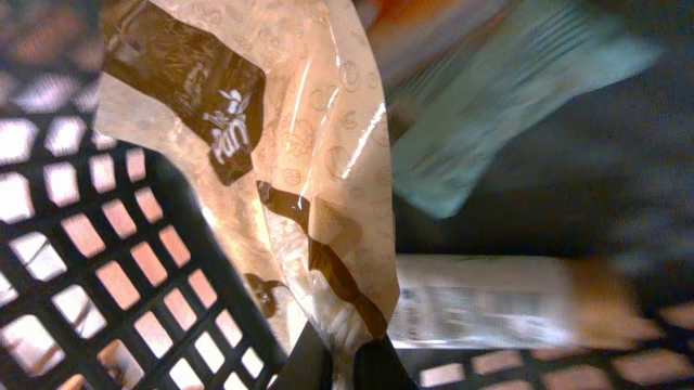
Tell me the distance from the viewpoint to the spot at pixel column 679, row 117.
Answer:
Close to 6.5 inches.
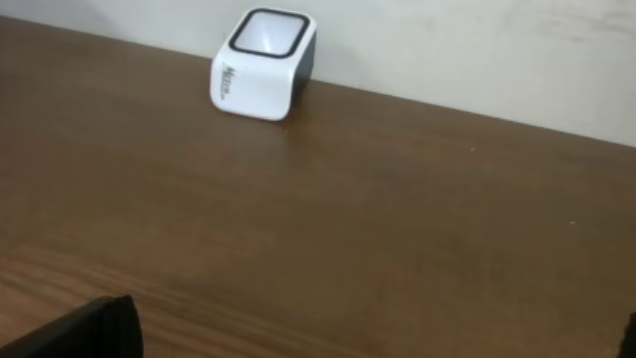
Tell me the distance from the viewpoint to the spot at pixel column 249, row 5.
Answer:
Close to 24.9 inches.
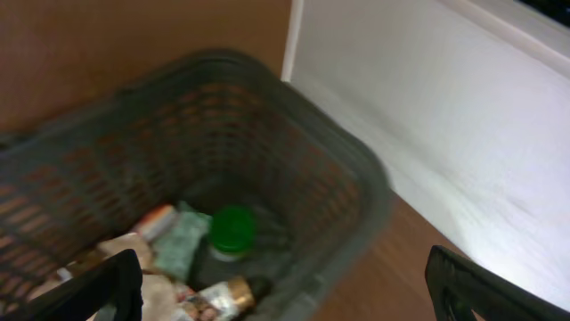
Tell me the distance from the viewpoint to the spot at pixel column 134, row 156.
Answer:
Close to 15.1 inches.
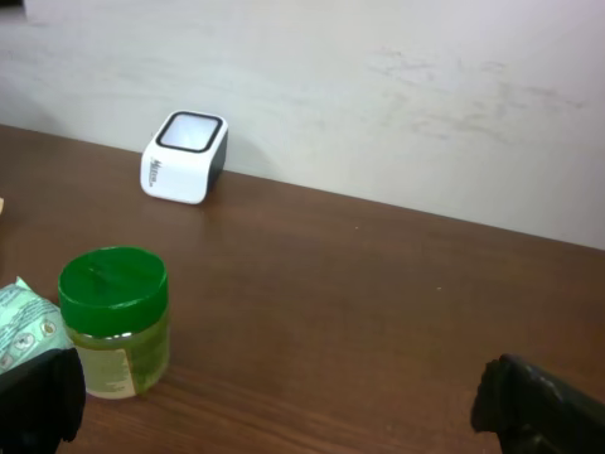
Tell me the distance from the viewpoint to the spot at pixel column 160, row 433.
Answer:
Close to 10.1 inches.
